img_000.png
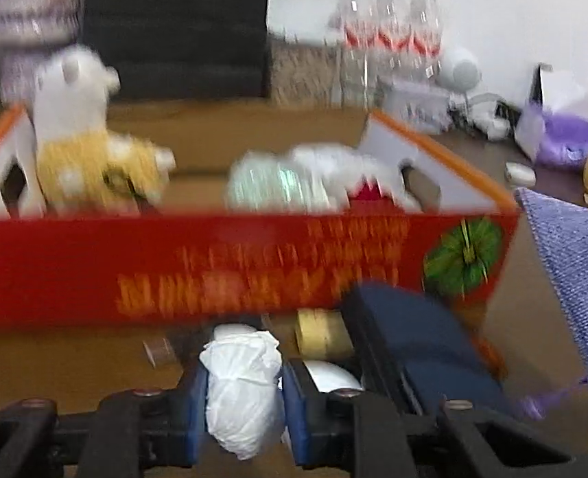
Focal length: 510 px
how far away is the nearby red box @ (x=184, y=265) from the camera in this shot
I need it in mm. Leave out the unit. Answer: 245
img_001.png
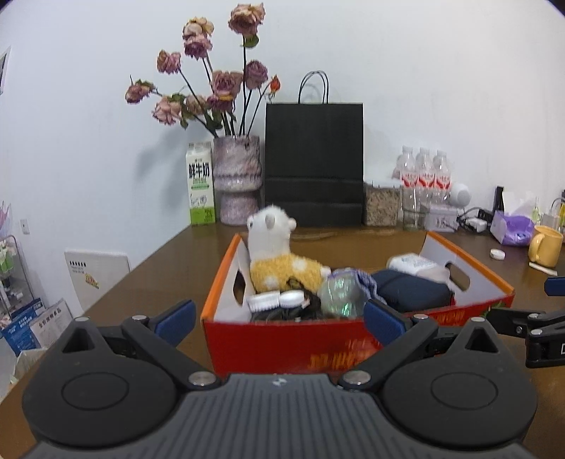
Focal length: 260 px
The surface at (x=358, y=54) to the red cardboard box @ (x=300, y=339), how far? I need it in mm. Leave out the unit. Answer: 793
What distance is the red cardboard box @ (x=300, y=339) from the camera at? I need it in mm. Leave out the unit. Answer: 200
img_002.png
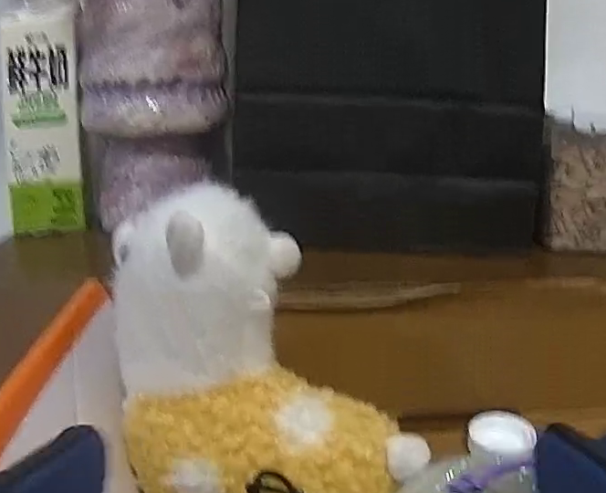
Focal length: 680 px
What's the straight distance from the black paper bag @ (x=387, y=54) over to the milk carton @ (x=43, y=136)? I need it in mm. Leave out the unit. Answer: 314
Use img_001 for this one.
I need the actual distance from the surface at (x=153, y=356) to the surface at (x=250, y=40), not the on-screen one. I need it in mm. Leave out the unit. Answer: 591
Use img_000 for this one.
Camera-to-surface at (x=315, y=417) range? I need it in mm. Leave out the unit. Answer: 104
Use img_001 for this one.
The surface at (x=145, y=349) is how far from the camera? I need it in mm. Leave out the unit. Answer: 69
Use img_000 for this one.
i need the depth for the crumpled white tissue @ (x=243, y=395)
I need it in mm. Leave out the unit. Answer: 136
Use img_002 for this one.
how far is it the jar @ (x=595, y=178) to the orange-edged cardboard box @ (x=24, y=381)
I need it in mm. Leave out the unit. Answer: 489
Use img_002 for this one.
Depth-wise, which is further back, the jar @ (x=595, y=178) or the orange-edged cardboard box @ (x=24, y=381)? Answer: jar
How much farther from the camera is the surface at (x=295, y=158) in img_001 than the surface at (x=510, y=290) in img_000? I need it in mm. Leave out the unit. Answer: 299
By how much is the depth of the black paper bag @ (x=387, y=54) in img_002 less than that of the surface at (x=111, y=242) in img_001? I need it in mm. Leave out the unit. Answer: 373
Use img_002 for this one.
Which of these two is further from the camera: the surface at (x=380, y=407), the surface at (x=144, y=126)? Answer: surface at (x=144, y=126)
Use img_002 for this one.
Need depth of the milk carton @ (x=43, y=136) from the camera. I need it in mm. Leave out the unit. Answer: 590
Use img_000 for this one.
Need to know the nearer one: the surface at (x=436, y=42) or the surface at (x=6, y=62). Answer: surface at (x=6, y=62)
